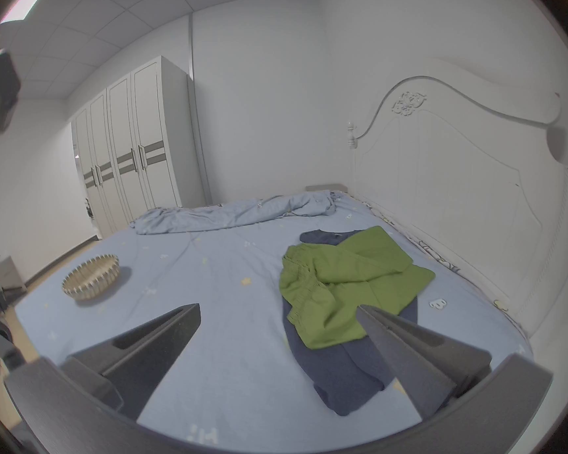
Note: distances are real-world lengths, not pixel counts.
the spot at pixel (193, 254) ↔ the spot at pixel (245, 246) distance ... 226 millimeters.
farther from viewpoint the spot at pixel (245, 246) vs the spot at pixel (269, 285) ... The spot at pixel (245, 246).
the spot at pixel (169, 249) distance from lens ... 711 millimeters.
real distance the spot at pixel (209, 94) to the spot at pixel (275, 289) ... 2076 millimeters.
